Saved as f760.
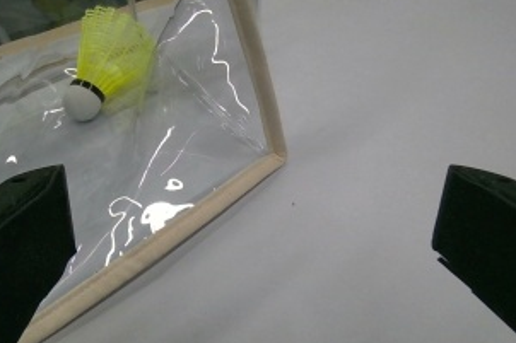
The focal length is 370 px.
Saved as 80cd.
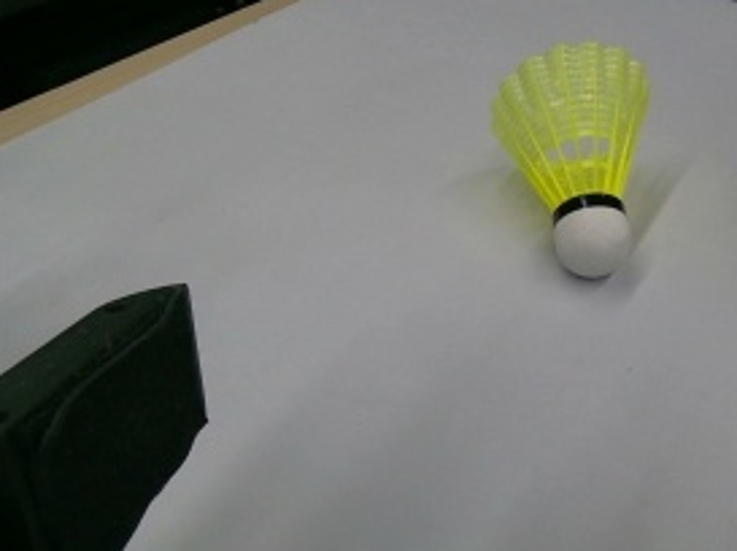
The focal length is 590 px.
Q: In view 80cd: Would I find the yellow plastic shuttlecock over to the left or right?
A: Right
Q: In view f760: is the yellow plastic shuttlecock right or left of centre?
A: Left
